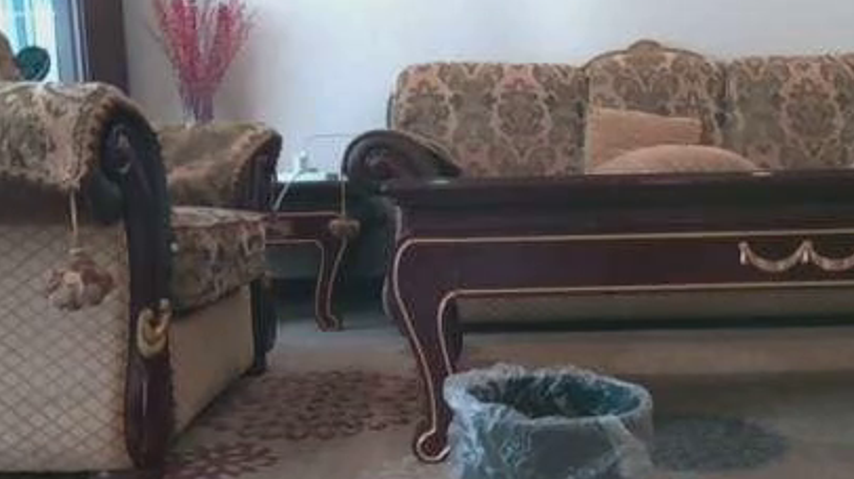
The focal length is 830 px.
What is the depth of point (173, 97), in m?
3.580
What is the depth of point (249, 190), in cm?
209.1
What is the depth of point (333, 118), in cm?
357.8
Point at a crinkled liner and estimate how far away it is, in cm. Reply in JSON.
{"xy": [539, 433], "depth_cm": 86.9}
